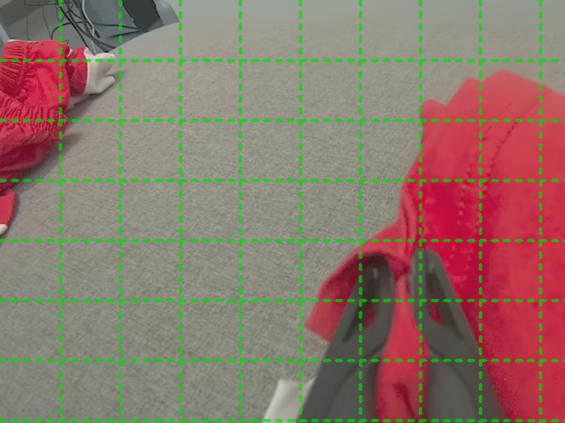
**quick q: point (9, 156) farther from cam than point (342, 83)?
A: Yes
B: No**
A: Yes

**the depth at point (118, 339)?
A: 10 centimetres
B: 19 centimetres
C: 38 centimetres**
B: 19 centimetres

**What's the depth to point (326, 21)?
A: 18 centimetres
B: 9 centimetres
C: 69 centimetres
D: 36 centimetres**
D: 36 centimetres

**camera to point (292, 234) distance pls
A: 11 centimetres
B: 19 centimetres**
B: 19 centimetres

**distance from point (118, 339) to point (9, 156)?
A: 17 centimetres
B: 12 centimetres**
A: 17 centimetres

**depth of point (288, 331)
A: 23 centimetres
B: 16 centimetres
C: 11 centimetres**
B: 16 centimetres

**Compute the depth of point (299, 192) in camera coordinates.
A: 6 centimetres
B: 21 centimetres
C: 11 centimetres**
B: 21 centimetres

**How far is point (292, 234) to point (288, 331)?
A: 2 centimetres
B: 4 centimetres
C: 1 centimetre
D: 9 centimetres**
B: 4 centimetres

